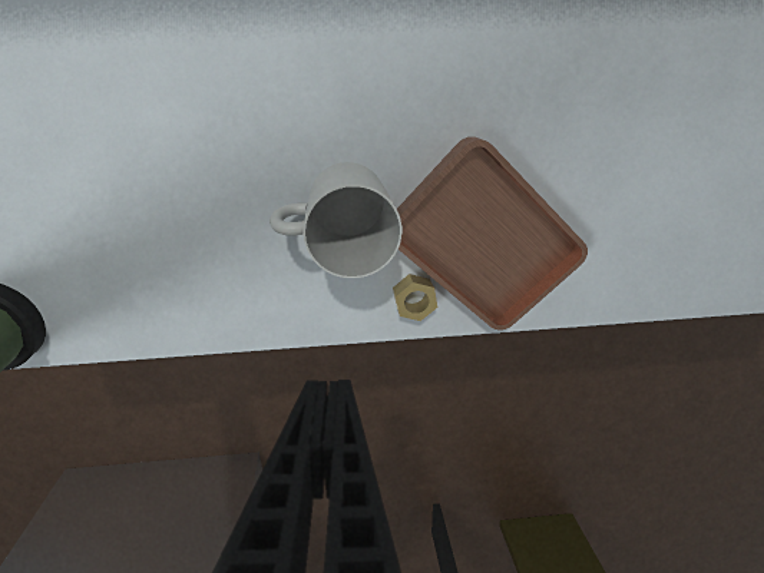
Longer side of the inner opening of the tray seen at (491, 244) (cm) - 15.7 cm
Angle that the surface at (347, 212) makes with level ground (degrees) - 0°
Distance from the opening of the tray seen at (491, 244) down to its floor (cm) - 1.7 cm
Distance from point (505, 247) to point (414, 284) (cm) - 9.6 cm
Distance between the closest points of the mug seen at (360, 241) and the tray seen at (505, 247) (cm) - 0.7 cm
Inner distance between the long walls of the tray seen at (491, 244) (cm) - 10.8 cm
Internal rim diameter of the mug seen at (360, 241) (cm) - 6.8 cm
